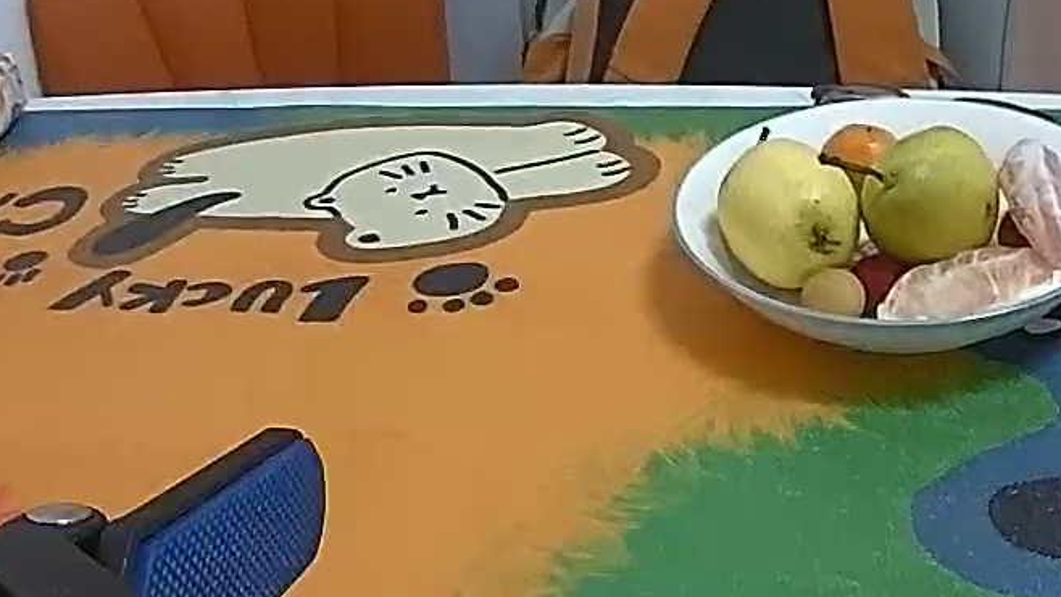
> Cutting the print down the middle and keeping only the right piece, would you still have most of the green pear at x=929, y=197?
yes
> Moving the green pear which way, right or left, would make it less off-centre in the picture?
left
